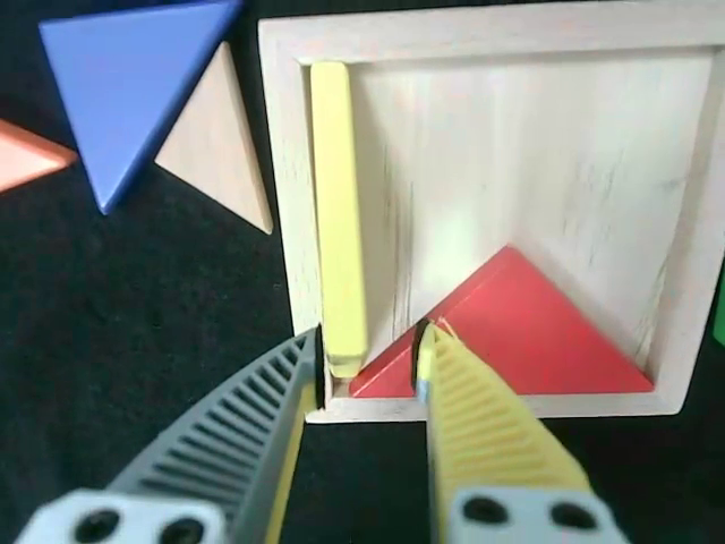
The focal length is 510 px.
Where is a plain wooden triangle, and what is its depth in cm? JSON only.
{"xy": [222, 146], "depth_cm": 12.9}
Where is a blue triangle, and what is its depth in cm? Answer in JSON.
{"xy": [136, 81], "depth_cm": 12.1}
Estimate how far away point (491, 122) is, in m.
0.128
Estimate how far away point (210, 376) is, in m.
0.166
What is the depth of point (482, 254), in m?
0.143
